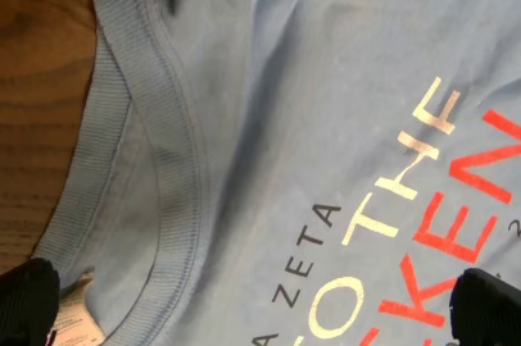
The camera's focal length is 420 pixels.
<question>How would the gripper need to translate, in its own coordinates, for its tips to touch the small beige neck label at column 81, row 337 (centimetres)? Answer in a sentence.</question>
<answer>Relative to the jaws and in their own frame, the small beige neck label at column 81, row 337 is 7.5 cm to the left, 8.3 cm down and 4.9 cm forward.</answer>
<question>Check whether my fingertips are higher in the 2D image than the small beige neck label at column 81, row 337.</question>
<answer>Yes.</answer>
